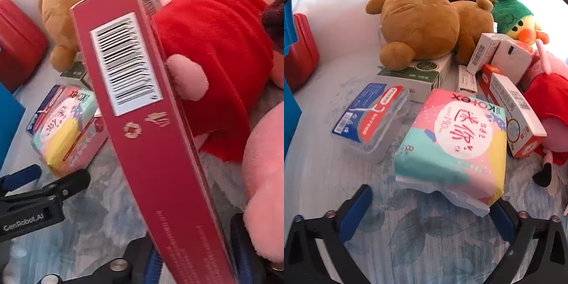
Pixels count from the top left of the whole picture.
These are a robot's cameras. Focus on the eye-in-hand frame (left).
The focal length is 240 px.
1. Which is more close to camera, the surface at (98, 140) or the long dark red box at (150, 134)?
The long dark red box at (150, 134)
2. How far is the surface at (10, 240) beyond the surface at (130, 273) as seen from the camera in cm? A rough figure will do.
20 cm
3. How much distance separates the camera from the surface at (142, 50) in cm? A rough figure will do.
7 cm
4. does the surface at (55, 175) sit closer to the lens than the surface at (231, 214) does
No
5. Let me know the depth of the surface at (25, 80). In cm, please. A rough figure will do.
56 cm
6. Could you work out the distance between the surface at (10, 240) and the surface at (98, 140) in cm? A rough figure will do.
20 cm
